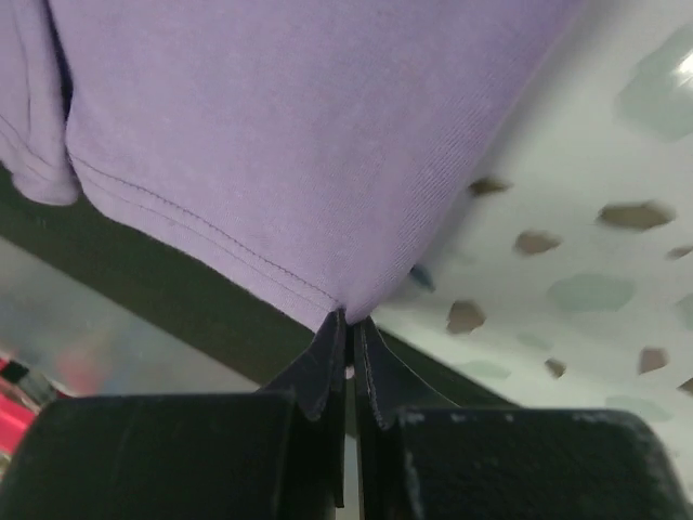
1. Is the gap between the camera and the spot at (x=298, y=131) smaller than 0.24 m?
yes
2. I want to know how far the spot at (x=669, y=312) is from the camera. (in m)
roughly 0.112 m
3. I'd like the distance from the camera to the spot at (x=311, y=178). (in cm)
roughly 11.9 cm
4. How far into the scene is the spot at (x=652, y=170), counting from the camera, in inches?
roughly 3.5 in
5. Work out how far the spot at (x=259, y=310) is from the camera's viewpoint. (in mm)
roughly 194 mm
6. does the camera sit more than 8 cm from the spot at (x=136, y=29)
yes
